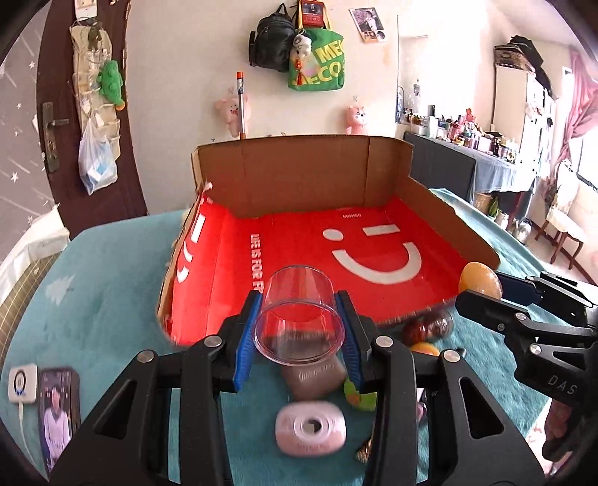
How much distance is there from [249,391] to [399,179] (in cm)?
41.1

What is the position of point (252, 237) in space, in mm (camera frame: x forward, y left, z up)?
(350, 68, 3)

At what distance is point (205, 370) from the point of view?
0.205 ft

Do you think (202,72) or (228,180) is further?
(202,72)

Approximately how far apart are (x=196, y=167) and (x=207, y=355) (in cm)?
30.6

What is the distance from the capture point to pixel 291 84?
104.5 centimetres

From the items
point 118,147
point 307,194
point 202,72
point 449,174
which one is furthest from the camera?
point 449,174

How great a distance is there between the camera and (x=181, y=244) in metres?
0.233

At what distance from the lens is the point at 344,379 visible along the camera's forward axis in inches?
6.35

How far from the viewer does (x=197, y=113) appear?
110.1 cm

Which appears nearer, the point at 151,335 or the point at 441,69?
the point at 151,335

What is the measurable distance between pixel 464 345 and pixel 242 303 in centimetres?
25.4

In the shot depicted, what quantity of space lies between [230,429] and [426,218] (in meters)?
0.383

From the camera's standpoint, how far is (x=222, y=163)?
1.109ft

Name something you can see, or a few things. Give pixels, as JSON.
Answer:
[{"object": "clear cup", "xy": [299, 318]}]

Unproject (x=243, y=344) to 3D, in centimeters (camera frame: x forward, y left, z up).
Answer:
(7.9, 2.0, -4.0)

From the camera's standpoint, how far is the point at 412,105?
4.410 feet

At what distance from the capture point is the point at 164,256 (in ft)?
1.028
